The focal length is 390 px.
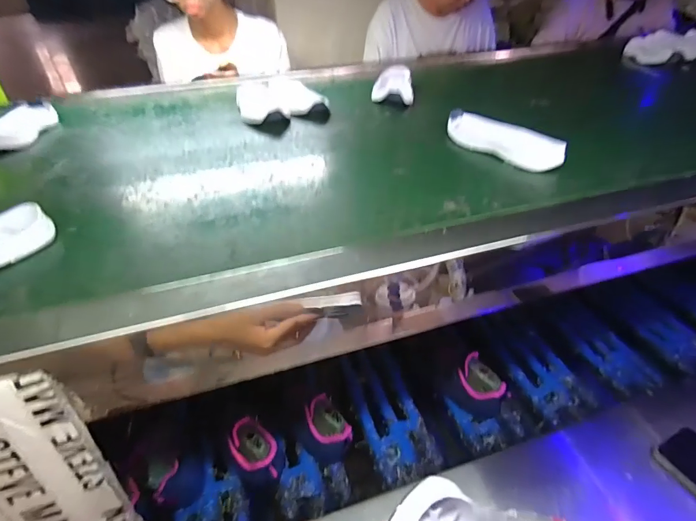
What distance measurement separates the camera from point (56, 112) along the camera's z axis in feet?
2.308

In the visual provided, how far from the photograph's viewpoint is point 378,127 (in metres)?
0.611

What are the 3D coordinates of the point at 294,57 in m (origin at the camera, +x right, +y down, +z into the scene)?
(-0.228, -0.858, 1.650)

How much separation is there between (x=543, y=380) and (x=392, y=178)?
1.537 feet

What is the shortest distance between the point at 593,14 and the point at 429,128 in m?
1.559

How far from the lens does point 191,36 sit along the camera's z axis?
1.221 meters

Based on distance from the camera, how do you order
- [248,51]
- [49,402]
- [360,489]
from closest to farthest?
[49,402] < [360,489] < [248,51]

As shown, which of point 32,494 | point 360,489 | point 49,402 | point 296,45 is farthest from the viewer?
point 296,45

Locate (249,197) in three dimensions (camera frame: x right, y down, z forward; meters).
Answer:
(-0.110, -0.070, 0.435)

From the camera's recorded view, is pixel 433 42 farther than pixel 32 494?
Yes

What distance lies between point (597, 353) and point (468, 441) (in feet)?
1.064

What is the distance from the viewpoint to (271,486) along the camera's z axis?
1.798 ft

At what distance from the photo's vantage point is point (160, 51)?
1268 millimetres

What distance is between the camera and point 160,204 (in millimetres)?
437

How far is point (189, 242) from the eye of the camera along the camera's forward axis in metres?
0.375

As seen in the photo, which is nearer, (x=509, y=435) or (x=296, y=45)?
(x=509, y=435)

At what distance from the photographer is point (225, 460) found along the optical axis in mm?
578

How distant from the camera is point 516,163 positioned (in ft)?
1.613

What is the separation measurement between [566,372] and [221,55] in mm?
1290

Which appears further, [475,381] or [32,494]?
[475,381]

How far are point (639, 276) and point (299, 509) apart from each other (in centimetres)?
78.0

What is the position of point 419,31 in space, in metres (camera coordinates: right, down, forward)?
(0.260, -0.835, 1.424)

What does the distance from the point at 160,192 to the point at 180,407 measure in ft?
0.987
